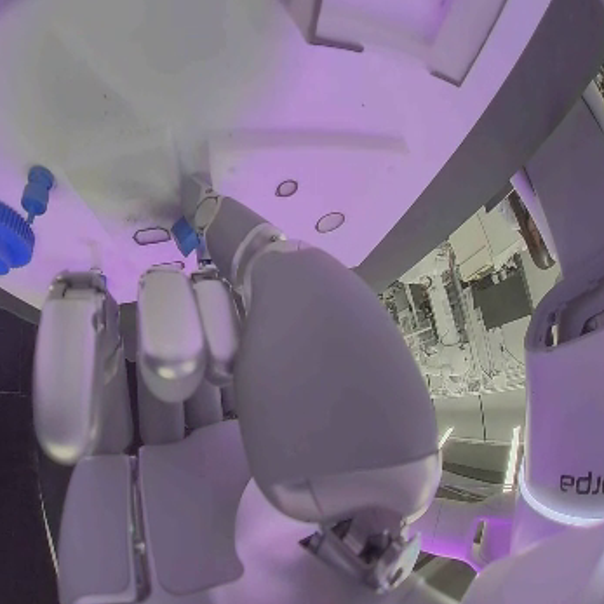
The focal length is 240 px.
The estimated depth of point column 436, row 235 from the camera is 11.2 inches.
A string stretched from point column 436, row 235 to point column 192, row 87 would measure 12.1 inches.
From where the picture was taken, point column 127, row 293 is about 7.4 inches away.
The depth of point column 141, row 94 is 2.4 inches.
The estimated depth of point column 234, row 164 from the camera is 3.9 inches.
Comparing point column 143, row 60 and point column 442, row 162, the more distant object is point column 442, row 162.
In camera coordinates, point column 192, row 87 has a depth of 2.7 inches.
